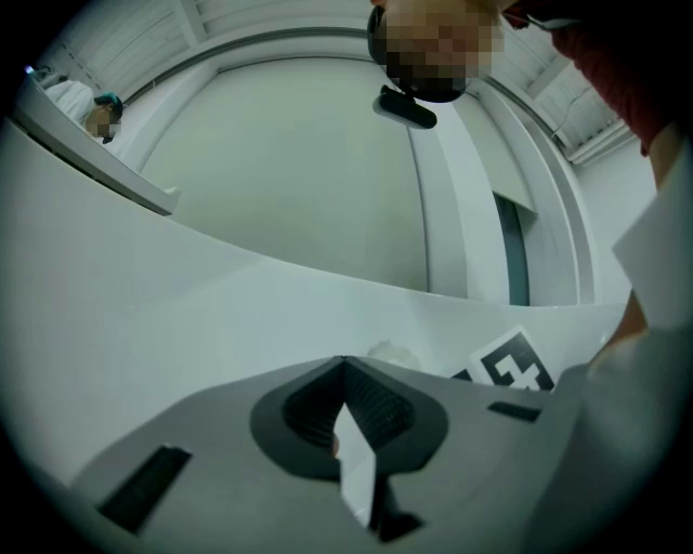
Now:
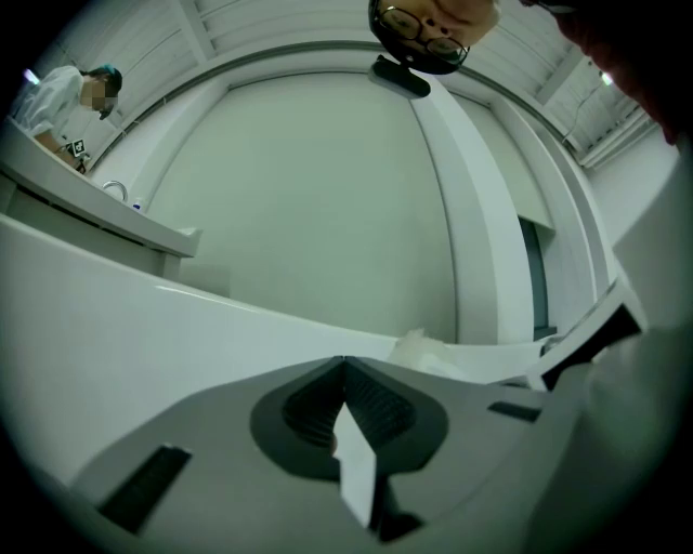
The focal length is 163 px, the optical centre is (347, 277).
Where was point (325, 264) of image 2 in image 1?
[297, 228]
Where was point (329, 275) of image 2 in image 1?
[300, 238]
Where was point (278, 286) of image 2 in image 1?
[251, 247]
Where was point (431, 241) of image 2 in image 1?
[403, 215]
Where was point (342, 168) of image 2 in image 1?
[322, 145]
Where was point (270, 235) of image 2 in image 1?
[247, 201]
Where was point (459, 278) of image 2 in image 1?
[431, 251]
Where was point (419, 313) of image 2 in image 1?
[389, 280]
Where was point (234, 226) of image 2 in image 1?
[215, 194]
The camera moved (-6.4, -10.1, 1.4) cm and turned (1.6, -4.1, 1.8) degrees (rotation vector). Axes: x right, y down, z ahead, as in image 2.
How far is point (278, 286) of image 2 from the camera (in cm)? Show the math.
Same point in image 1: (251, 247)
Lens distortion: too large to triangulate
Depth by eye ≈ 48.9 cm
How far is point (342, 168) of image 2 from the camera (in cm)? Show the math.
Same point in image 1: (322, 145)
Lens distortion: too large to triangulate
Depth by eye ≈ 59.7 cm
